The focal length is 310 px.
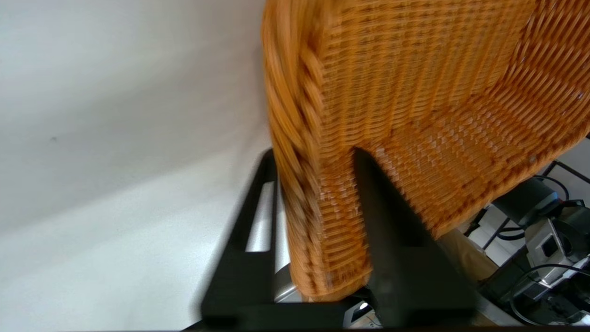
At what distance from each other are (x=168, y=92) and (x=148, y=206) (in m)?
0.08

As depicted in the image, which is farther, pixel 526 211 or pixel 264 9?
pixel 526 211

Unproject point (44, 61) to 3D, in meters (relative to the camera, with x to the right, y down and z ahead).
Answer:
(-0.102, -0.043, 0.125)

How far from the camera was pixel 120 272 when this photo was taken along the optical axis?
220 mm

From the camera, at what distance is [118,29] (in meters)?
0.13

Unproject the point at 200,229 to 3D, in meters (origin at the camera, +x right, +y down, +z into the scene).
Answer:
(-0.073, 0.049, 0.235)

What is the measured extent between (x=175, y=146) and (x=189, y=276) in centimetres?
13.9

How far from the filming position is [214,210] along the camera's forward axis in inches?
9.04

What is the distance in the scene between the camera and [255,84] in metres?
0.18

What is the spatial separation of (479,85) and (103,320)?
358mm

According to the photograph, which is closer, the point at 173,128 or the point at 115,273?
the point at 173,128

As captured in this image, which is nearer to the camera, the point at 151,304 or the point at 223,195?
the point at 223,195

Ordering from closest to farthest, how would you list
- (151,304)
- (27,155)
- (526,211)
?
(27,155), (151,304), (526,211)

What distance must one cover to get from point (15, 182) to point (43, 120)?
3.8 cm

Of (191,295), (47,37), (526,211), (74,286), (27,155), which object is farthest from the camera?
(526,211)

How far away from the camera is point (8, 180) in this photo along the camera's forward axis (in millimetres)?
146

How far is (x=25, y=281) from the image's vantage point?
0.606 ft

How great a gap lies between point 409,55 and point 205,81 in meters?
0.14

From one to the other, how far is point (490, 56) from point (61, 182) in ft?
1.01

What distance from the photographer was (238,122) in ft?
0.63

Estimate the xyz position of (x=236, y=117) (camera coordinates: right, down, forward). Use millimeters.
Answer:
(-36, -30, 189)

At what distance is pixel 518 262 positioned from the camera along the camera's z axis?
23.50 inches

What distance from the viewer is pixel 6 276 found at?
0.18 meters
